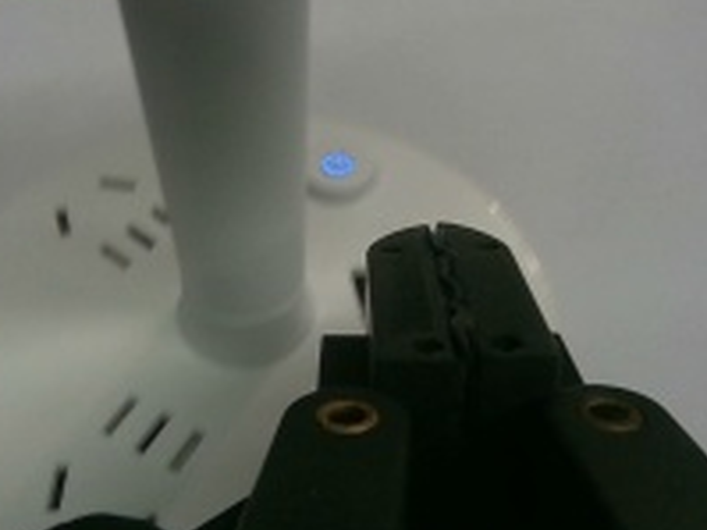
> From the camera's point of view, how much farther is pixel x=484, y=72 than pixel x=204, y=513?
Approx. 12.3 cm
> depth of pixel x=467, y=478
Approx. 7.8 cm
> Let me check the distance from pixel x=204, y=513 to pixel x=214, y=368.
Approx. 2.6 cm
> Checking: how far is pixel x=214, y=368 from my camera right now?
Approx. 13.2 cm
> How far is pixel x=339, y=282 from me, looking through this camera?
Approx. 14.5 cm
